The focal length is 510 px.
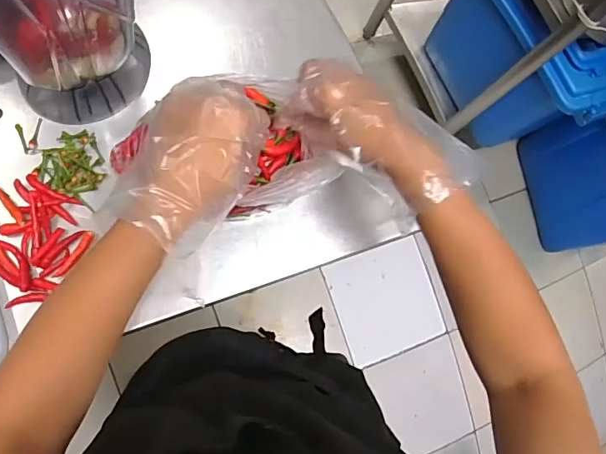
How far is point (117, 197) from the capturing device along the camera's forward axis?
1.147 feet

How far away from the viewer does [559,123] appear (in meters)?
1.403

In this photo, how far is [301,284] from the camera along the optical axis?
137.9cm

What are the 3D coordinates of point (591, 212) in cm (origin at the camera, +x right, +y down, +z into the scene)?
(96.1, -9.1, 149.3)

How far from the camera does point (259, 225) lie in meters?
0.503

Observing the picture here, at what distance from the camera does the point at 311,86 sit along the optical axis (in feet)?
1.379

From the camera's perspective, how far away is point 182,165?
35.8 centimetres

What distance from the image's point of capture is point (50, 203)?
44.4 cm

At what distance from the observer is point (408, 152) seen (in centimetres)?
39.0

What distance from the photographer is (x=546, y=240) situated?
5.232 ft
